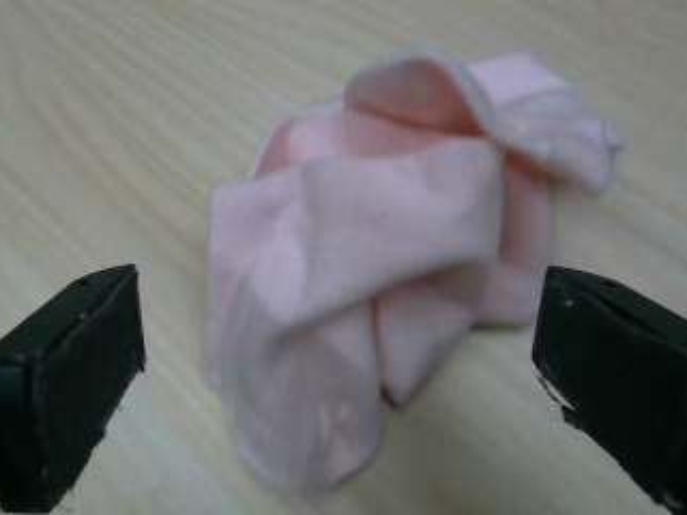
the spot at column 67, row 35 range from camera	7.8 inches
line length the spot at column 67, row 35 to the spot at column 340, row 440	8.2 inches
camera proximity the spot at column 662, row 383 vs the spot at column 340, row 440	The spot at column 662, row 383
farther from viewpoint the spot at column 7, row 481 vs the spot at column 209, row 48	The spot at column 209, row 48
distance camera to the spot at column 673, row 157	6.4 inches
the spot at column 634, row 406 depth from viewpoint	2.9 inches
